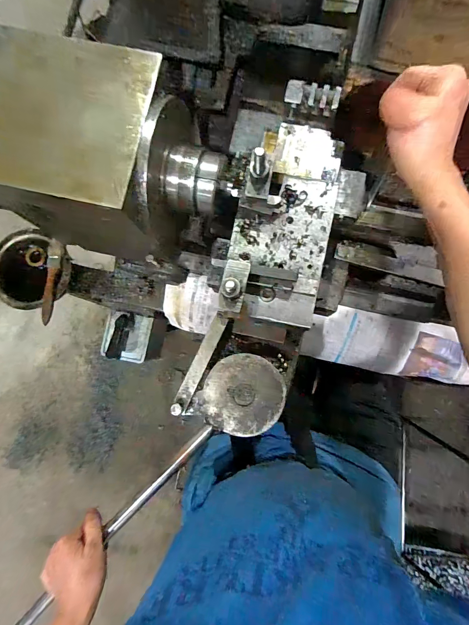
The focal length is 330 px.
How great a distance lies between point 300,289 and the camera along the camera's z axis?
38.3cm

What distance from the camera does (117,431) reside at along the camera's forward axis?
1.316 m

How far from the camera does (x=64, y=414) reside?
134.2 cm

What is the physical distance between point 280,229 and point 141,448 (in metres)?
1.148

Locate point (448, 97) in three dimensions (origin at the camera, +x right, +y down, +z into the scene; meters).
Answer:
(0.183, -0.183, 0.285)

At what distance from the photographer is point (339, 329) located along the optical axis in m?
0.543

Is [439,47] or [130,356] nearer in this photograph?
[439,47]

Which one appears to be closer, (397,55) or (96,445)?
(397,55)

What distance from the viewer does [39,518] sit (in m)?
1.197

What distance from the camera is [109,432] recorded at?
1.318 meters

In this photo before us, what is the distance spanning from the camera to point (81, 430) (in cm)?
132.9

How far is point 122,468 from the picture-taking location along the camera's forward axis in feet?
4.108

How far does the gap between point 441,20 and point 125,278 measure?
55.5 centimetres

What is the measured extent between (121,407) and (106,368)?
17.4 centimetres

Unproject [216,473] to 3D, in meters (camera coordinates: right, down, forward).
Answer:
(-0.028, 0.265, 0.532)

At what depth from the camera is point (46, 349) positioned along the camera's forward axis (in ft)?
4.568

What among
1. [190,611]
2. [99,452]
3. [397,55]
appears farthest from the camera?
[99,452]

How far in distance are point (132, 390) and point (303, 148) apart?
3.768 ft

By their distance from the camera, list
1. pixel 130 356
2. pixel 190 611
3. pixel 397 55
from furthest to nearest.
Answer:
pixel 130 356
pixel 397 55
pixel 190 611

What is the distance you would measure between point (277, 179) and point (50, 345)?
1.315m

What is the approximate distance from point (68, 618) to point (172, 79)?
0.730m

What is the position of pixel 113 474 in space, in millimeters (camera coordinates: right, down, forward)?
(-458, 617, 1252)

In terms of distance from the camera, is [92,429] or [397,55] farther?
[92,429]
